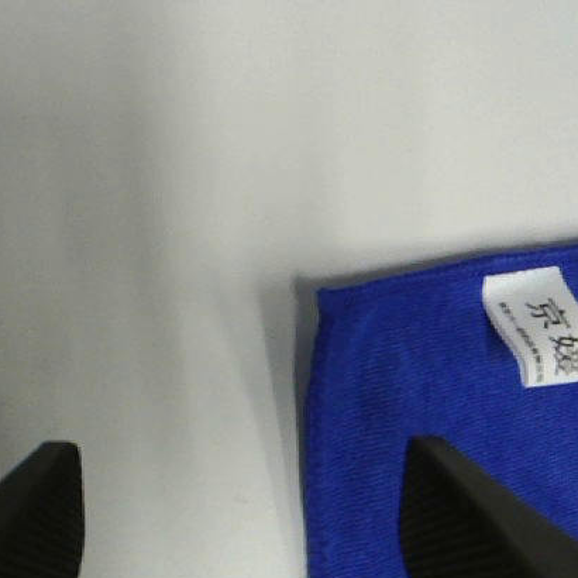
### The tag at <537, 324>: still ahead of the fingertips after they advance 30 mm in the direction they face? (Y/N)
Y.

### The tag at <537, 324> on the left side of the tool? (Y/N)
N.

